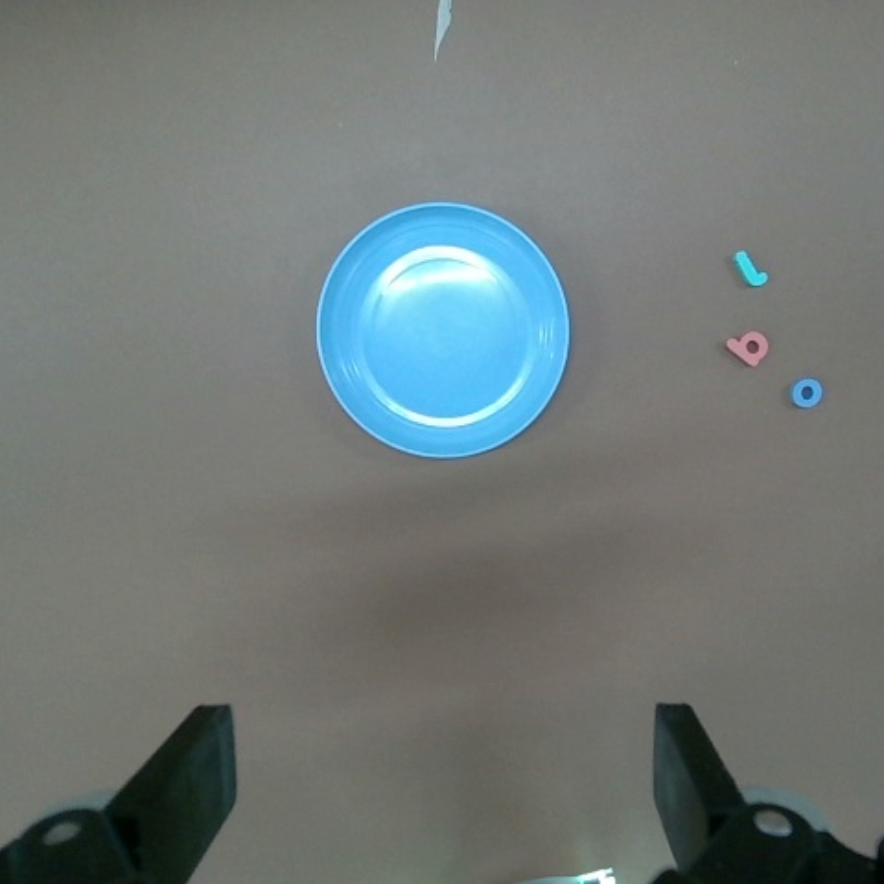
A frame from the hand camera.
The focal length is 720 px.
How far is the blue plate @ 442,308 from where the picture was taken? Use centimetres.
57.4
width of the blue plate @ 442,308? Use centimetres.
19.7
